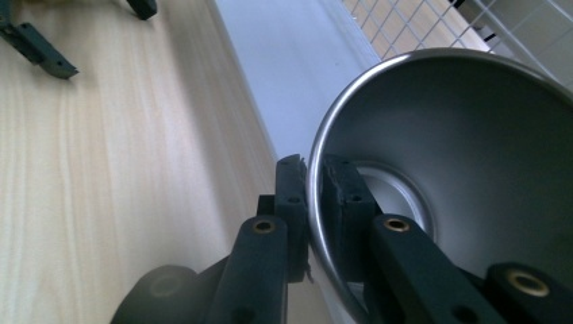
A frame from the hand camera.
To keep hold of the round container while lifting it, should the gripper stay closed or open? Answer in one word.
Closed
Could you figure out which of the spot at pixel x=446, y=211 and the spot at pixel x=333, y=68 is farther away? Format: JSON
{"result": "spot at pixel x=333, y=68"}
Give the depth of the shiny steel bowl at x=466, y=155 relative to the camera. Measure in meters. Format: JSON
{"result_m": 0.145}
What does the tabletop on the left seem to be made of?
It seems to be made of light-coloured wood or a wood-look laminate.
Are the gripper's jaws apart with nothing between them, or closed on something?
Closed on a rim
